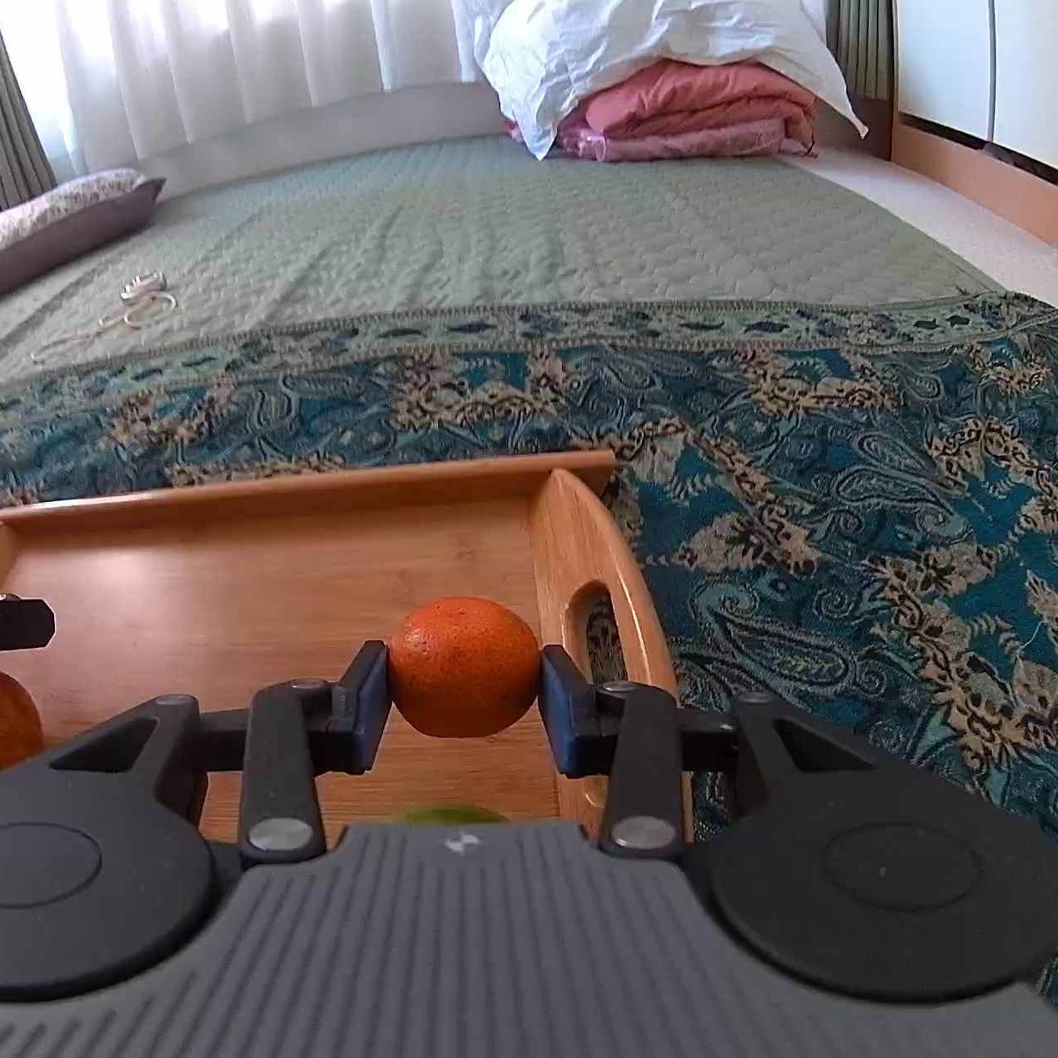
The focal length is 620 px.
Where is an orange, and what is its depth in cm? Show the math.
Pixel: (464, 664)
Edges: (463, 597), (463, 736)
Span in the image = 736 − 597 = 139 px
True span ≈ 3.1 cm
Depth = focal length × true span ÷ span in the image = 620 × 3.1 ÷ 139 = 13.8 cm
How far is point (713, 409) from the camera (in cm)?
35.1
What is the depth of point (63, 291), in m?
0.787
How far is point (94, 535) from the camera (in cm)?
30.6
